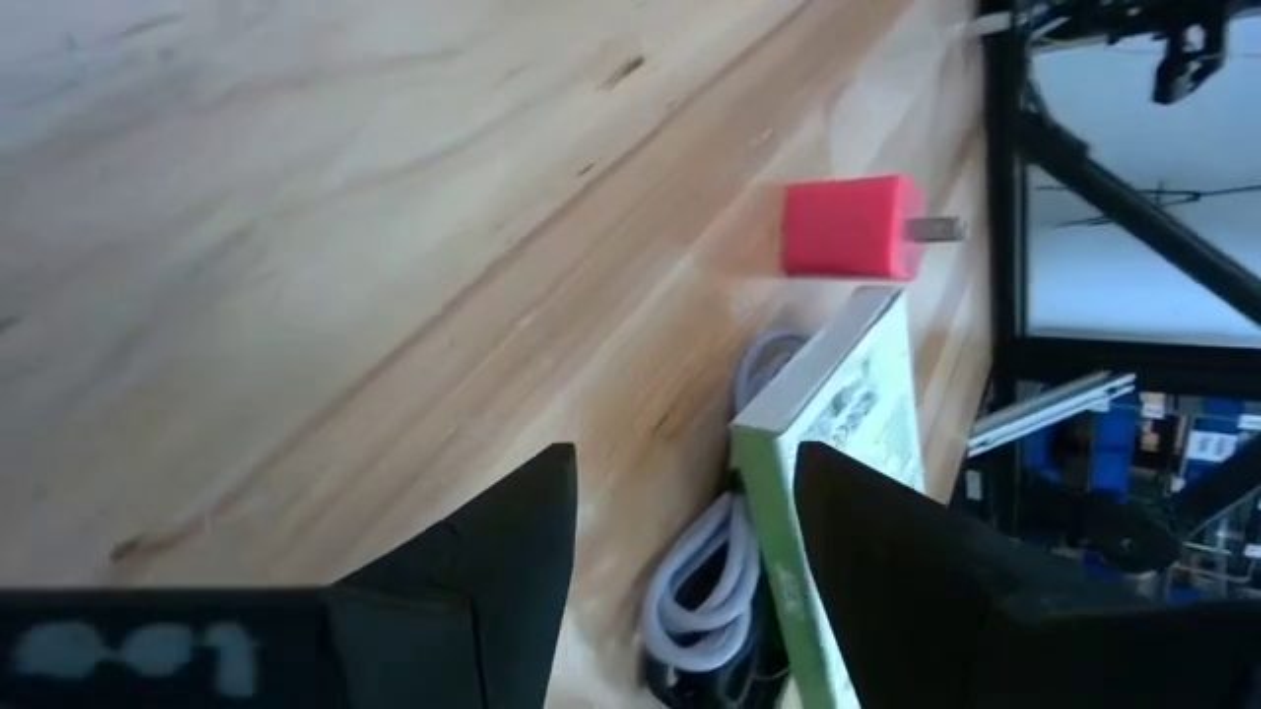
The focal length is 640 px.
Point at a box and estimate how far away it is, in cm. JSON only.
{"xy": [852, 394], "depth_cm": 17.8}
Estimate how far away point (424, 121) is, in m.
0.11
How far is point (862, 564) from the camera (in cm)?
8.3
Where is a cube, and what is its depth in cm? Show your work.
Location: (850, 223)
Edges: (779, 228), (960, 228)
Apparent size = 960 − 779 = 181 px
Physical size ≈ 5.6 cm
Distance from the camera = focal length × physical size / apparent size = 640 × 5.6 / 181 = 19.8 cm
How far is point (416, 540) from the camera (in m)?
0.07
